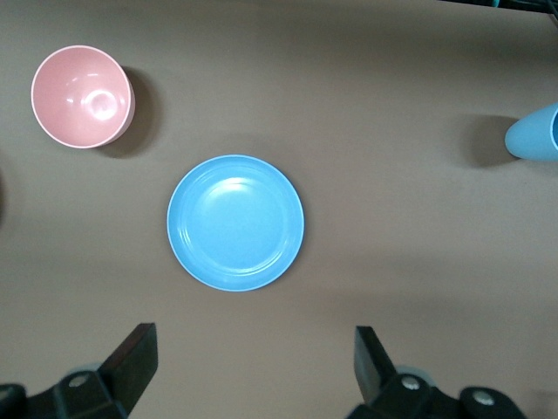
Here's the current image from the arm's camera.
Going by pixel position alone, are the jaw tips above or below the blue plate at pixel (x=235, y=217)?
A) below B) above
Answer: A
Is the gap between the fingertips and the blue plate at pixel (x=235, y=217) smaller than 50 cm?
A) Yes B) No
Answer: A
